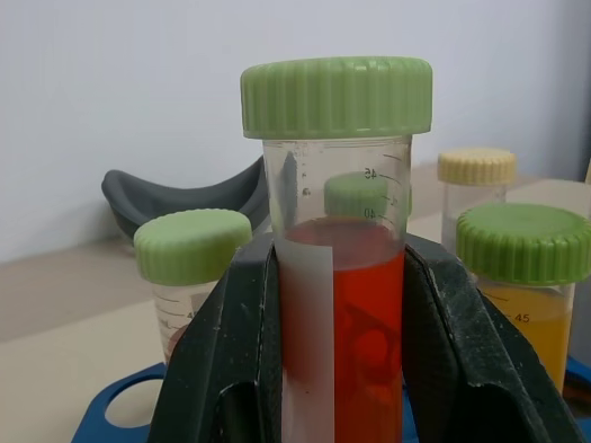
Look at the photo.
To grasp the green cap at pixel (334,97), what opening width is needed in cm? A rough figure will do.
Answer:
1 centimeter
Compute the real length of the green cap at pixel (334,97). I need it in cm. A rough figure will do.
Answer:
3 centimeters
